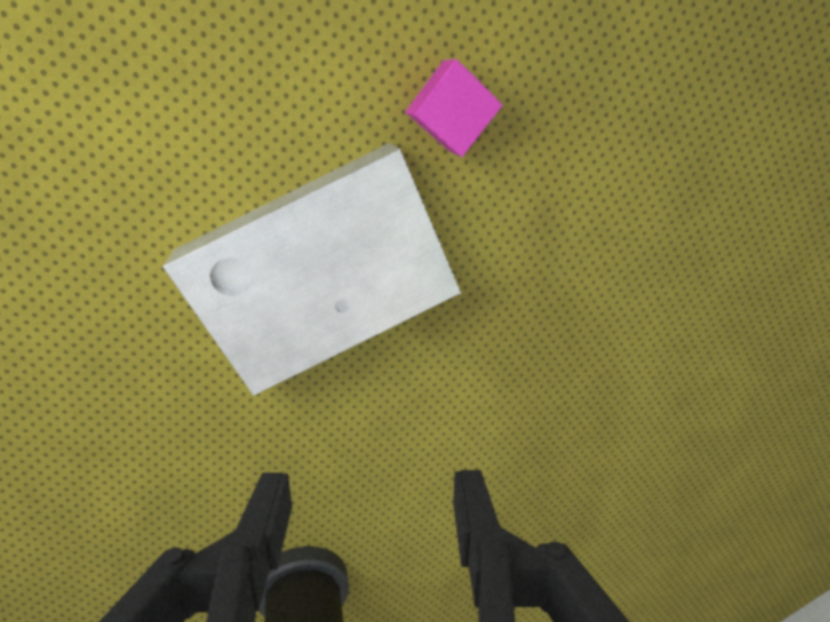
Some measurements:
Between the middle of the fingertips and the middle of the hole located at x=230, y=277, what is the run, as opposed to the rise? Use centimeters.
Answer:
6.3
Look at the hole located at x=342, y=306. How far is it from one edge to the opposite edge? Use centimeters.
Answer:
1.1
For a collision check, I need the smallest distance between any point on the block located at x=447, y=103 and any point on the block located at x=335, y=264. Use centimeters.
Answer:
2.3
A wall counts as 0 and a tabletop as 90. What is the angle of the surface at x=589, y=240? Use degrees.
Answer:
90
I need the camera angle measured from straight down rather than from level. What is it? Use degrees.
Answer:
26
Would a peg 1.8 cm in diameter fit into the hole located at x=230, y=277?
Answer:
yes
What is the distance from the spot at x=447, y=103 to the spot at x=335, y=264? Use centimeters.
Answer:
13.0
